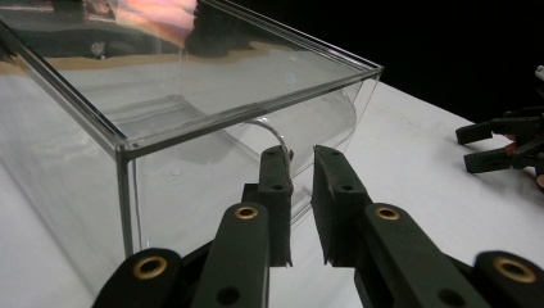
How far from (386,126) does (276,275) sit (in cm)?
29.8

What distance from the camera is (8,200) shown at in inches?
6.78

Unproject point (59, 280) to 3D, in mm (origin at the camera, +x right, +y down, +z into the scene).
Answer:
(-111, 66, 144)

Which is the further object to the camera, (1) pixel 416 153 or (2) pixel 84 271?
(1) pixel 416 153

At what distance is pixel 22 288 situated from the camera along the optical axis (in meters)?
0.14

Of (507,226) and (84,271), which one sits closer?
(84,271)

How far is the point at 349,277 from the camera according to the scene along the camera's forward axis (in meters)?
0.19

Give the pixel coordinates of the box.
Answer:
[211,159]

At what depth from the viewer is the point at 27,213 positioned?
0.553 ft

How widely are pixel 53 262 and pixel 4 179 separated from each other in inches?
3.16

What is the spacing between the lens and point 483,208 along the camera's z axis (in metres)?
0.29

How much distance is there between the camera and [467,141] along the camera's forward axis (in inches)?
15.59

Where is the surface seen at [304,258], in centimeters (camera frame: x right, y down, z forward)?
(2.2, 7.1, 19.0)

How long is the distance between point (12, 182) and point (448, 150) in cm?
46.0

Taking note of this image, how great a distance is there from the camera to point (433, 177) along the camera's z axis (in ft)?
1.03

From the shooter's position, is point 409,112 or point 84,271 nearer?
point 84,271

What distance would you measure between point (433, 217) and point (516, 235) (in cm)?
8.8

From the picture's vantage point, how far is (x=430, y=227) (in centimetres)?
24.6
